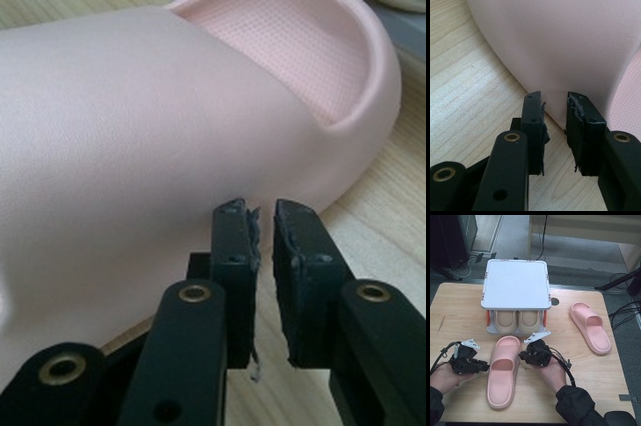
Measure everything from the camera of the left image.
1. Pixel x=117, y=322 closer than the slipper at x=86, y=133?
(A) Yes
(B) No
B
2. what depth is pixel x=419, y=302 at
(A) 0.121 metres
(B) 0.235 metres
A
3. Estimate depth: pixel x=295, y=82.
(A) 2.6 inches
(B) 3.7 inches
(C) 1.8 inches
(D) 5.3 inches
D
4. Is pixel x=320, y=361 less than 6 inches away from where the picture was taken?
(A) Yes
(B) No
A
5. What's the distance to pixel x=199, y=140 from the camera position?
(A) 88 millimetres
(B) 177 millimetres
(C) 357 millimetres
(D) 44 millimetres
A
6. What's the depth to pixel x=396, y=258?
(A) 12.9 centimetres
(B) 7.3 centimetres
A
